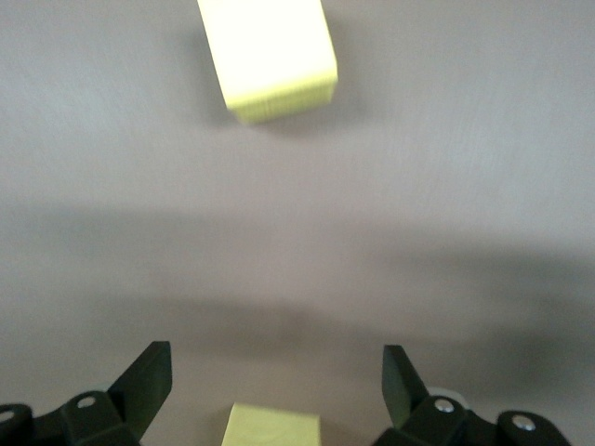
need distance the yellow block at (271, 426) to the surface at (73, 48)
In cm, please. Tell me briefly. -> Roughly 28.5cm.
